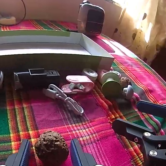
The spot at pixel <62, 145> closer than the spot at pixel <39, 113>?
yes
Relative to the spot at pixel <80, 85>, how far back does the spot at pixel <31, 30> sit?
0.094 m
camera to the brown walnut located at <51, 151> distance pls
0.094 m
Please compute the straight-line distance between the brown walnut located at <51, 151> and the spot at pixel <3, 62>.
0.148 m
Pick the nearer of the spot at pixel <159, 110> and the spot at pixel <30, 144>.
the spot at pixel <30, 144>
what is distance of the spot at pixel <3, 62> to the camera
0.172 m
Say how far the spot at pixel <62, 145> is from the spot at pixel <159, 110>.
0.159 m
